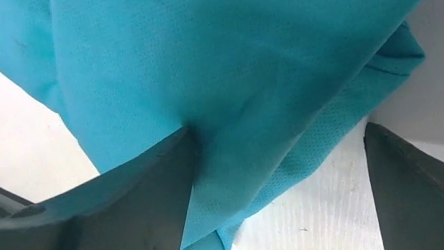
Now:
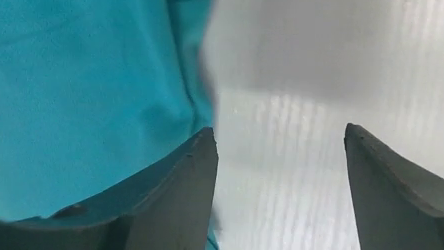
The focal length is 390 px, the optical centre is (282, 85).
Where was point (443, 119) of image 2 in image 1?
out of view
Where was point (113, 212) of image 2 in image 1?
on the gripper
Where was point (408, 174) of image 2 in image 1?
on the gripper
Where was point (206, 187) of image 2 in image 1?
on the gripper
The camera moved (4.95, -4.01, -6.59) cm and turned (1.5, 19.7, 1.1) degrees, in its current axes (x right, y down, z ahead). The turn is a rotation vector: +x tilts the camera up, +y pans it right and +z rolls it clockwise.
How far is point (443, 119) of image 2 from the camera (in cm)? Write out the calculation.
Same point in image 1: out of view, so can't triangulate
Depth ≈ 17.9 cm
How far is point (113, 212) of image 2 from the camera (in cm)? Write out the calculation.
Same point in image 1: it moves with the camera, so can't triangulate
Depth ≈ 7.2 cm
